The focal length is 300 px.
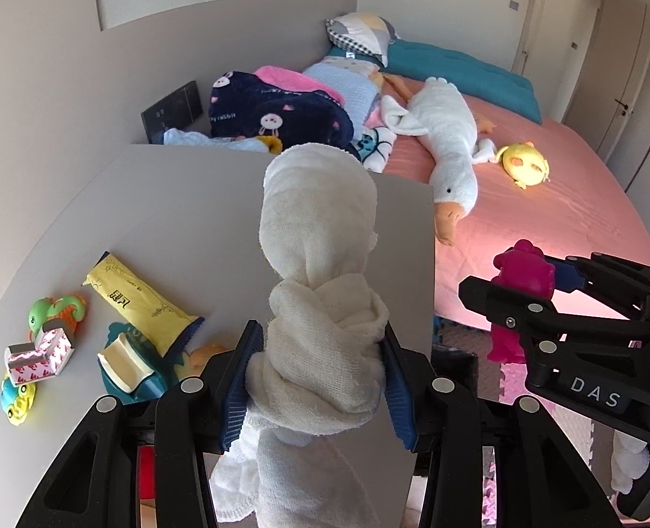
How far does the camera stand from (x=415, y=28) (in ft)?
6.45

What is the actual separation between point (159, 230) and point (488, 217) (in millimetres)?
810

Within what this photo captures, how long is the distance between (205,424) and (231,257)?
0.727 ft

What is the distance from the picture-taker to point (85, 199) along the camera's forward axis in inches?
12.54

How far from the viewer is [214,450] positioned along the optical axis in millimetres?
60

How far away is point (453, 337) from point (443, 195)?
59.1cm

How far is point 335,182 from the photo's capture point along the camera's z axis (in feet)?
0.42

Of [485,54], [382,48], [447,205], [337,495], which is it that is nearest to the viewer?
[337,495]

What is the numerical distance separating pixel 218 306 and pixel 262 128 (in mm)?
405

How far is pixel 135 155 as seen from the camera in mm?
383

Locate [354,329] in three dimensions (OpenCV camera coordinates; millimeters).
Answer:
(10, 22, 95)

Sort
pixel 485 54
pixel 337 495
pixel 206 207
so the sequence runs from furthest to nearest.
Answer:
1. pixel 485 54
2. pixel 206 207
3. pixel 337 495

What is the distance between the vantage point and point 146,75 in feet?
1.24

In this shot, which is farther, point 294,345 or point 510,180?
point 510,180

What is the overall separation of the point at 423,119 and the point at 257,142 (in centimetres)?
69.3

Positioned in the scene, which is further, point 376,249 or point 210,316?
point 376,249

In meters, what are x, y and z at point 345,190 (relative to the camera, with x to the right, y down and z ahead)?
(0.009, -0.032, 0.126)

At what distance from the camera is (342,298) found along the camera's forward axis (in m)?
0.10

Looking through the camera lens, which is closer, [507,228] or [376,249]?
[376,249]

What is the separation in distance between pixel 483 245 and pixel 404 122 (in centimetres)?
48.1

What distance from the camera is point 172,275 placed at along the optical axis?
255 mm

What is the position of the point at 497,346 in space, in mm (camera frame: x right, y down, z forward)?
(92, 44, 135)

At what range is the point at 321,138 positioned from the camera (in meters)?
0.51
